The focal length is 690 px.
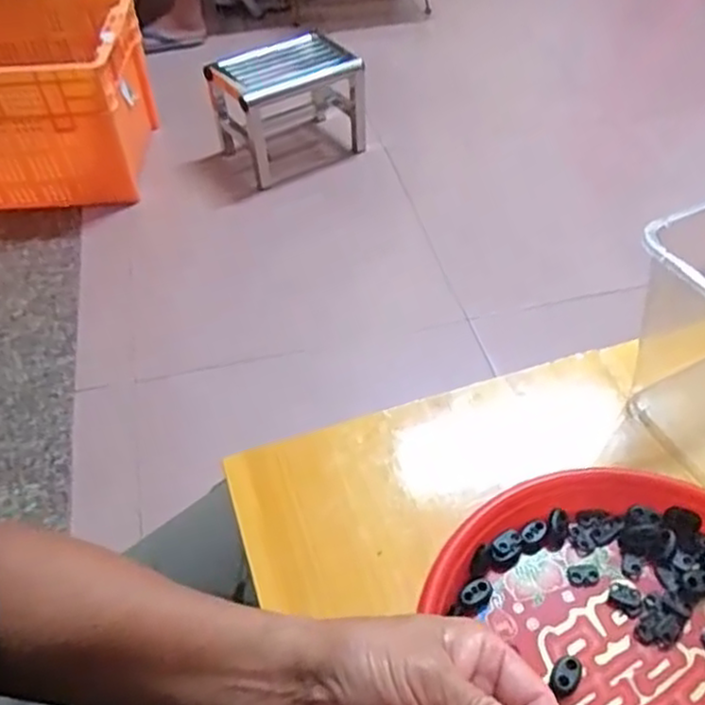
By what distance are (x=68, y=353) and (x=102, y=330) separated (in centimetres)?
13.6

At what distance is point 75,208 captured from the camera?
1602 millimetres

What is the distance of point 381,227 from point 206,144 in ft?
1.593

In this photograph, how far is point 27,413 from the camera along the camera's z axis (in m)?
1.163

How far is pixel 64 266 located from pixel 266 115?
1.876 ft

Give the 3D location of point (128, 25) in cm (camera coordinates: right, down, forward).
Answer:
(-49.5, -72.3, 160.5)

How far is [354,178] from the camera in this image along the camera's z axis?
167.8 cm

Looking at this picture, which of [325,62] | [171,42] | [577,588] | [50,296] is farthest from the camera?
[171,42]

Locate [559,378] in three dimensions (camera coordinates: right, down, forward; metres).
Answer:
(0.158, 0.021, 0.518)

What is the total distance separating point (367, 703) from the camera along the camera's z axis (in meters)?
0.275

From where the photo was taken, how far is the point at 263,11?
2.688m

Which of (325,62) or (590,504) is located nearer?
(590,504)

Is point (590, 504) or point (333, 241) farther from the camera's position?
point (333, 241)

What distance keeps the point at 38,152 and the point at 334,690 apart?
149.3 cm

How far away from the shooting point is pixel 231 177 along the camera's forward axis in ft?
5.625

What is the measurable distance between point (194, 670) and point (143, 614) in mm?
37

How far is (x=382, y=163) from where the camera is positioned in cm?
167.9

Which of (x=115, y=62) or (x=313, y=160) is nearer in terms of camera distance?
(x=115, y=62)

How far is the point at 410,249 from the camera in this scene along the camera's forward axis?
184.6 centimetres

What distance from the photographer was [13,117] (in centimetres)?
144.2

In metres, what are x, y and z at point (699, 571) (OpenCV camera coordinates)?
(0.208, 0.131, 0.400)

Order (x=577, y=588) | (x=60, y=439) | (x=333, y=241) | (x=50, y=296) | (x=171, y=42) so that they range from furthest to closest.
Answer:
(x=171, y=42)
(x=333, y=241)
(x=50, y=296)
(x=60, y=439)
(x=577, y=588)

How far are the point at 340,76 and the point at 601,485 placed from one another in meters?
1.366
